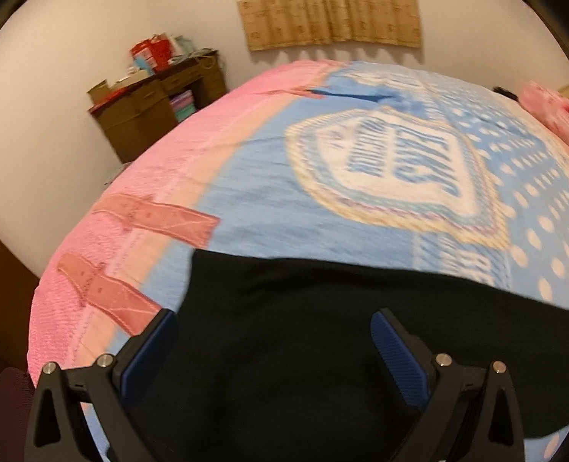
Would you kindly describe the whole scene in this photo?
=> The photo shows a bedroom with a bed covered in a patterned blue, pink and peach spread, on which a black garment is laid out. Dark gripper parts reach in from the bottom of the frame. In the background there are a brown wooden cabinet with items on top, pale walls and a patterned yellow-gold curtain or panel.
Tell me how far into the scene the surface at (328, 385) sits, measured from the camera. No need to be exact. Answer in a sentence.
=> From where the picture was taken, the surface at (328, 385) is about 13cm away.
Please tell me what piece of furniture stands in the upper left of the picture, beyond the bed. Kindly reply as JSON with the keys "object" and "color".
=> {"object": "wooden cabinet", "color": "brown"}
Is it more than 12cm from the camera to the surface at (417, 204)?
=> yep
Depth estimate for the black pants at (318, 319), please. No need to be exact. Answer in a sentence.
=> The z-distance from the camera to the black pants at (318, 319) is 17cm.
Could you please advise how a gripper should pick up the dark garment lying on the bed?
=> Pinch a raised fold or the edge of the fabric gently and lift slowly, so that the bedding underneath isn't caught as well.
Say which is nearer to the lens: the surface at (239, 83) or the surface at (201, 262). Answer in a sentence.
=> Between the surface at (239, 83) and the surface at (201, 262), the one that comes first in depth is the surface at (201, 262).
